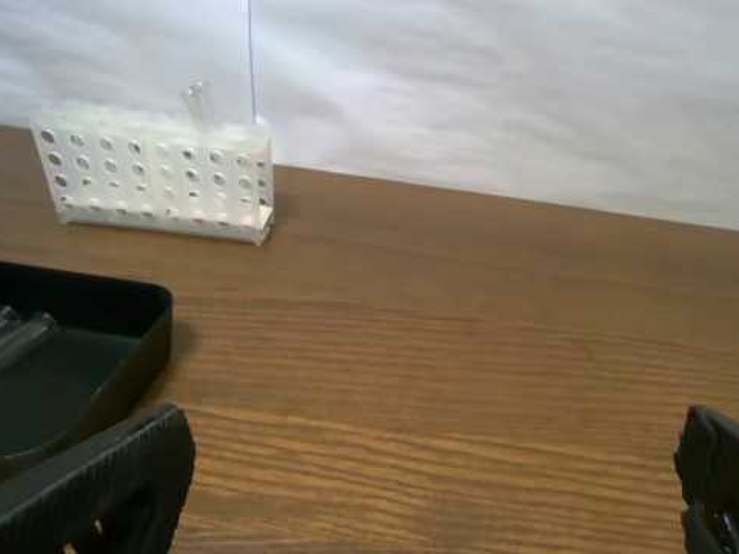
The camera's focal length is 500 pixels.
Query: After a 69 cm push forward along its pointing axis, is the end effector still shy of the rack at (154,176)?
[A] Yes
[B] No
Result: B
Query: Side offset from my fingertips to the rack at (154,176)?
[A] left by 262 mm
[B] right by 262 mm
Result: A
